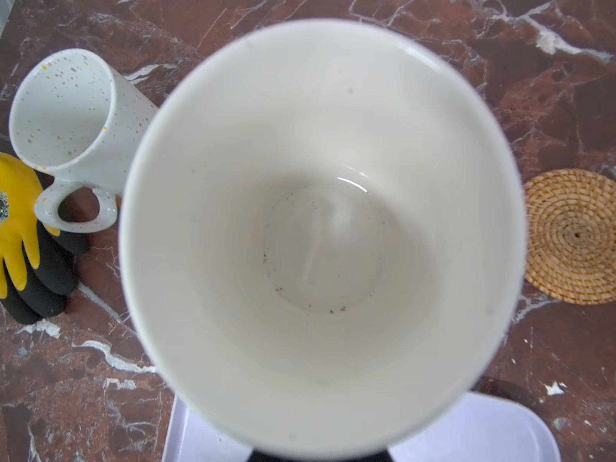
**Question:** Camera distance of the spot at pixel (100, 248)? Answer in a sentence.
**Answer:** Looking through the camera, the spot at pixel (100, 248) is about 293 mm away.

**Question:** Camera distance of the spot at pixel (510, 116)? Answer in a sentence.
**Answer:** Looking through the camera, the spot at pixel (510, 116) is about 240 mm away.

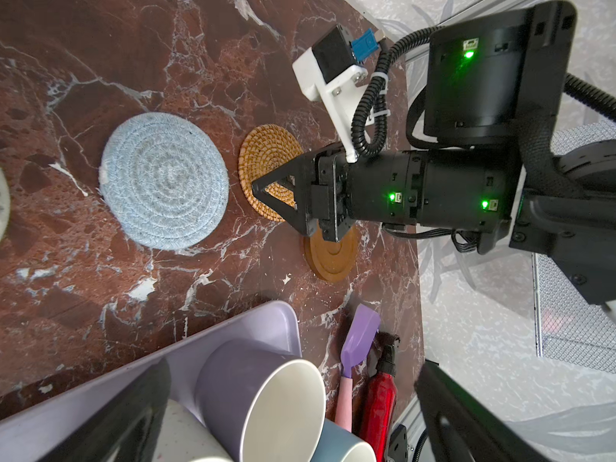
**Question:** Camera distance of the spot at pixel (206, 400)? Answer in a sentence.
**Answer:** Looking through the camera, the spot at pixel (206, 400) is about 209 mm away.

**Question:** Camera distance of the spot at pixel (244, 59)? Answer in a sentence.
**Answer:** Looking through the camera, the spot at pixel (244, 59) is about 281 mm away.

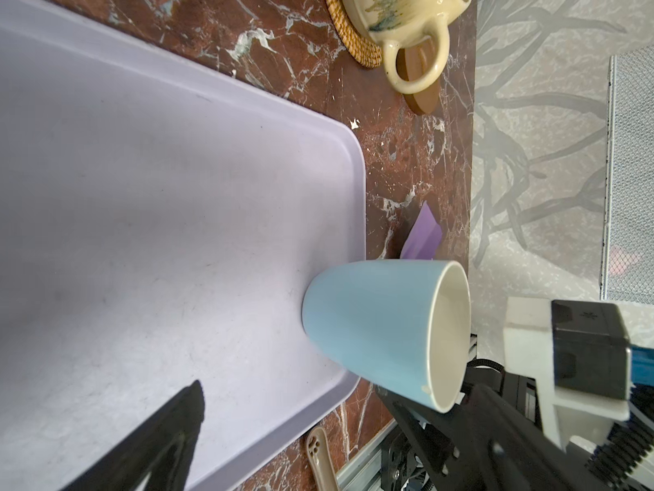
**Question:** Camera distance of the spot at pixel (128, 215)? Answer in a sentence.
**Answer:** Looking through the camera, the spot at pixel (128, 215) is about 132 mm away.

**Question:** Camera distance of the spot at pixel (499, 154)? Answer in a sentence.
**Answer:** Looking through the camera, the spot at pixel (499, 154) is about 592 mm away.

